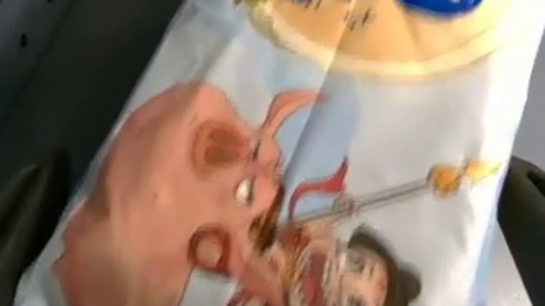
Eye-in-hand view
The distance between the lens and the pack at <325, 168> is 9.7 cm.
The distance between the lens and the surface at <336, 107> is 10.3 cm.
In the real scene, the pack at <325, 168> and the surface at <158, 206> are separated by 3.0 cm, point to point.
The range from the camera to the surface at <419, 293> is 8.7 cm.
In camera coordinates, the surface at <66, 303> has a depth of 9.0 cm.
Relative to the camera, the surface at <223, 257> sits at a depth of 9.1 cm.
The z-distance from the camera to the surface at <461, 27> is 11.0 cm.
